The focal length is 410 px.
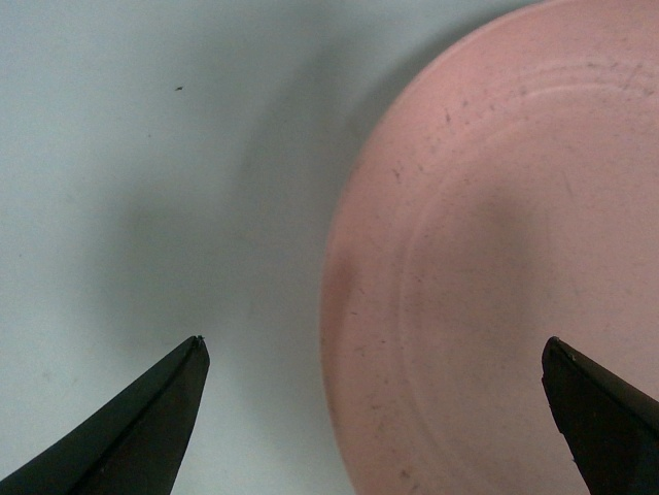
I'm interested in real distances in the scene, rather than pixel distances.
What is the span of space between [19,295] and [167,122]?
80mm

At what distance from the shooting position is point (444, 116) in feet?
0.462

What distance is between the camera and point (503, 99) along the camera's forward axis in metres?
0.150

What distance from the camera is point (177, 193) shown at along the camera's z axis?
15.1cm

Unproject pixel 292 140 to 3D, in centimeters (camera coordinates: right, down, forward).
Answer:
(-1.4, -4.3, 15.7)

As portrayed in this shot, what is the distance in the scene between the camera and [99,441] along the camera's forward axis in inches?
2.59

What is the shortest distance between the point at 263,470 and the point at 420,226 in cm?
10.4

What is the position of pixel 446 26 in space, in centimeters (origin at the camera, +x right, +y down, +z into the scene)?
(4.8, -9.3, 16.8)

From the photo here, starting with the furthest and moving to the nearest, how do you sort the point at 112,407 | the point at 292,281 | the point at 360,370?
the point at 292,281
the point at 360,370
the point at 112,407

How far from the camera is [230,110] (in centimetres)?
15.6

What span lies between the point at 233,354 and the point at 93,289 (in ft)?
0.179

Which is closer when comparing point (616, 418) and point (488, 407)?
point (616, 418)

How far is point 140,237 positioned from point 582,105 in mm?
175

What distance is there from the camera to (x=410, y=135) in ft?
0.447

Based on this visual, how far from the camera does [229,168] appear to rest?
15.4cm

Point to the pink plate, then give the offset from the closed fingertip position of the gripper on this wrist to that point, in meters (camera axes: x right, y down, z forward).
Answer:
[516,259], offset (0.062, -0.019, 0.054)

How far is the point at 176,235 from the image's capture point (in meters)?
0.150

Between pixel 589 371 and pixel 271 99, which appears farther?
pixel 271 99
